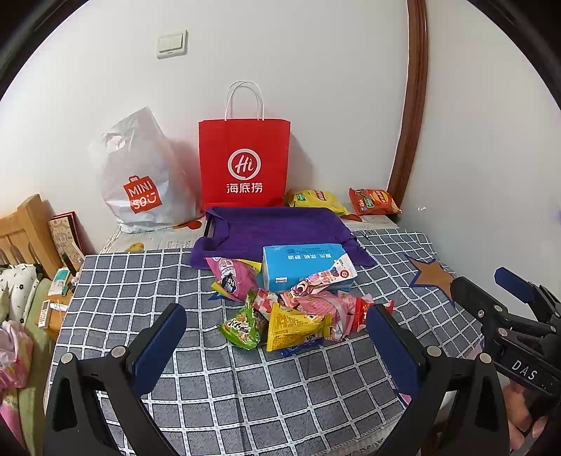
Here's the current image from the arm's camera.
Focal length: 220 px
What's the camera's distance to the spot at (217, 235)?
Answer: 50.7 cm
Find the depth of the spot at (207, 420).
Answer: 18.6 cm
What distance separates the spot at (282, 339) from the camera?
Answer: 25.7 cm
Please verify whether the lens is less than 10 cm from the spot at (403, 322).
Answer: no
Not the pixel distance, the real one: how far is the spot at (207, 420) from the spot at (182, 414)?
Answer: 3.3 cm
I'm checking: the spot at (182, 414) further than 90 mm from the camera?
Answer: yes
